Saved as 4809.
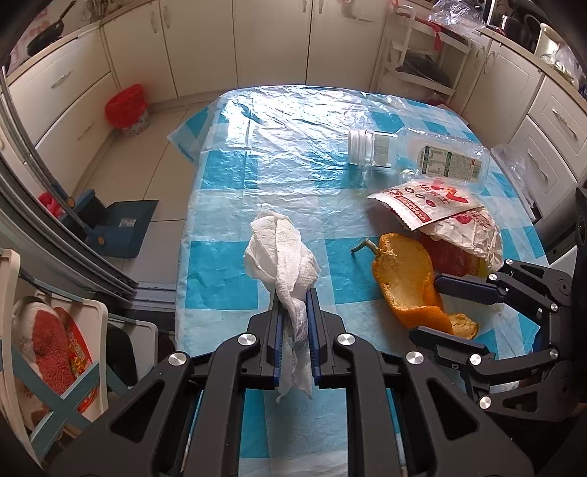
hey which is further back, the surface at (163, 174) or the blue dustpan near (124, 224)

surface at (163, 174)

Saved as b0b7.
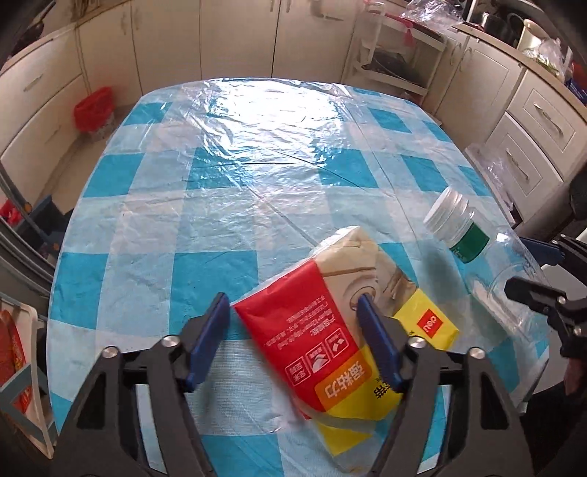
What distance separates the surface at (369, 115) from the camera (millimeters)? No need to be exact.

267

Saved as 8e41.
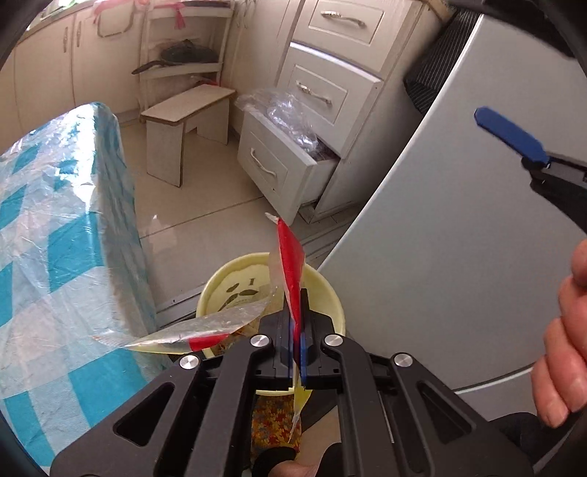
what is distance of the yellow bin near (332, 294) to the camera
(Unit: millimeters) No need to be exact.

343

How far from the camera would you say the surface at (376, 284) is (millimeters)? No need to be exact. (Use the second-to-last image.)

131

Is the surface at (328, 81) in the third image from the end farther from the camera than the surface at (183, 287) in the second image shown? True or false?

True.

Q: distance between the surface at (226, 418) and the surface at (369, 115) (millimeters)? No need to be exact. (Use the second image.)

349

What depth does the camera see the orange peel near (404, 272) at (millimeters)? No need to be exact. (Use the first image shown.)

154

